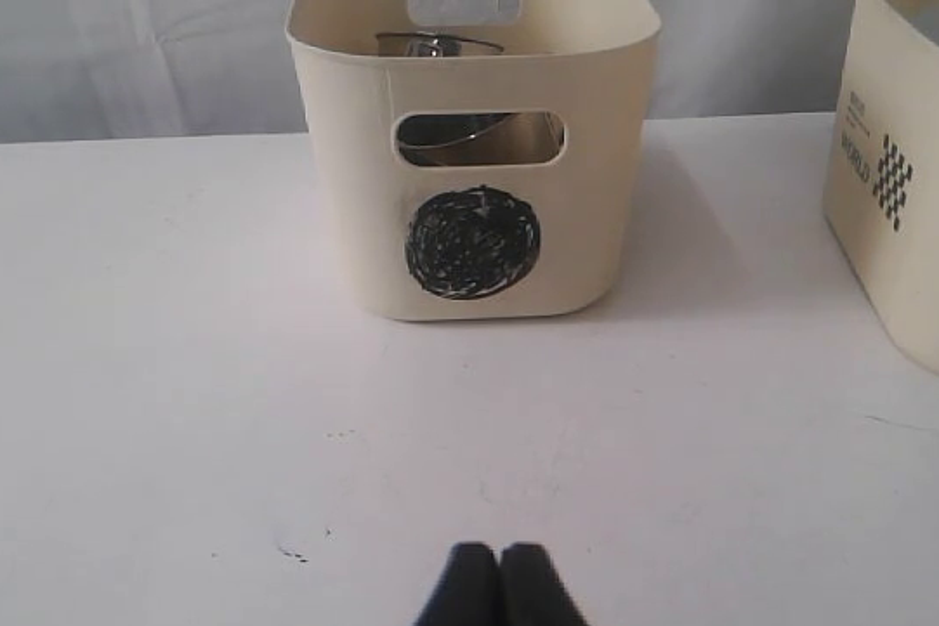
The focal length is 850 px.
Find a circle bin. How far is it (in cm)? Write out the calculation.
Location: (502, 233)
Opposite edges: (316, 160), (637, 160)
Span in pixels = 637 − 316 = 321 px
Physical span ≈ 15.5 cm
Depth = focal length × physical span / span in pixels = 850 × 15.5 / 321 = 41.0 cm
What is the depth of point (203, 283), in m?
0.50
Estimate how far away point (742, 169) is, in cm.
62.4
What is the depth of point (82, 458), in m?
0.38
